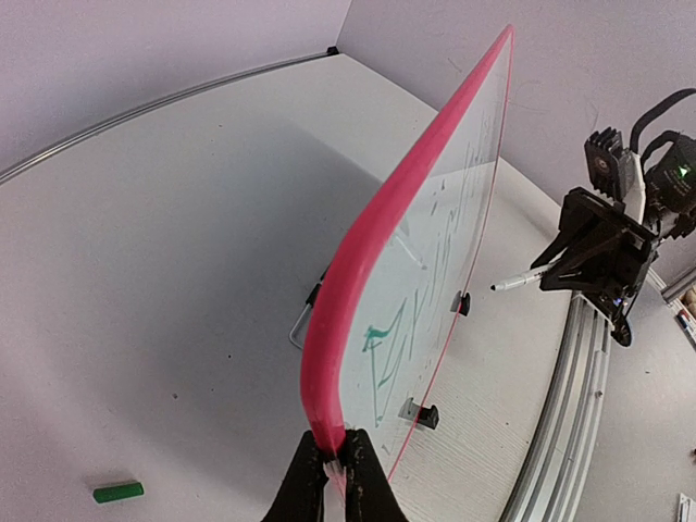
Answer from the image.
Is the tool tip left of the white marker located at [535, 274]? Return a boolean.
True

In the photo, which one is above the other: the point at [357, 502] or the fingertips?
The fingertips appear above the point at [357, 502] in the photo.

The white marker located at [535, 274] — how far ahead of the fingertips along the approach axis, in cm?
Around 16.9 cm forward.

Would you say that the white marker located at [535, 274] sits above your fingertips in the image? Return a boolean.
True.

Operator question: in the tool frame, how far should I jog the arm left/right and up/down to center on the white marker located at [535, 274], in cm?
Go 15.3 cm right and 4.0 cm down.

